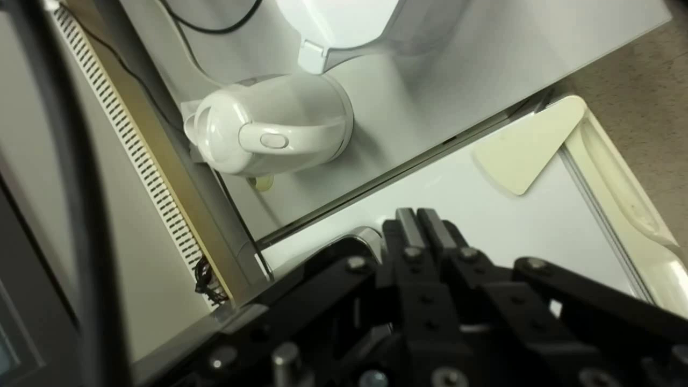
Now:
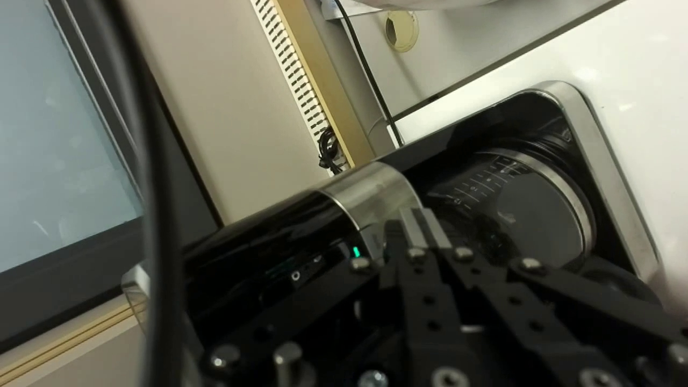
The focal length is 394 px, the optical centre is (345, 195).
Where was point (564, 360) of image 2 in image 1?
on the gripper
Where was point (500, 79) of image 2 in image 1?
[333, 222]
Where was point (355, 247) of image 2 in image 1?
hidden
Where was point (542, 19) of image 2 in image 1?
[357, 175]
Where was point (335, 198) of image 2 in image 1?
hidden
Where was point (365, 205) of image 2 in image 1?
hidden
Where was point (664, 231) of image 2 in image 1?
hidden
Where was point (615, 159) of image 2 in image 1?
hidden
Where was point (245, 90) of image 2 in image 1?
[120, 230]
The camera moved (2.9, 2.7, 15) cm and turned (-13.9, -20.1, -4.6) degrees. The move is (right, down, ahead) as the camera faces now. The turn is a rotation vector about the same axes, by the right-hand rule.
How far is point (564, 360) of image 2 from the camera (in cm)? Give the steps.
In image 1: it moves with the camera, so can't triangulate
Estimated depth ≈ 7.7 cm
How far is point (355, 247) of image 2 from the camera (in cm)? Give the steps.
In image 1: hidden, so can't triangulate
Estimated depth ≈ 18.8 cm
